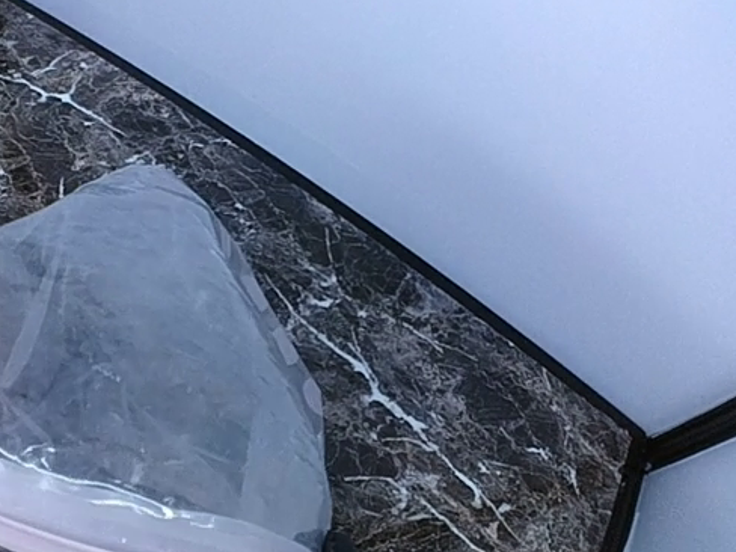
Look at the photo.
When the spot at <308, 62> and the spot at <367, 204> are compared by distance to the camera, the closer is the spot at <308, 62>.
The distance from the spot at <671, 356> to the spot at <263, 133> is 50.1 centimetres.
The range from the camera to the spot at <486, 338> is 51.6 centimetres.
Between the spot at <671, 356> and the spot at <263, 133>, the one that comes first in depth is the spot at <671, 356>.
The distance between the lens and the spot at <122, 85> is 53.4 centimetres.
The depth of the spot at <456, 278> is 55.0 centimetres.
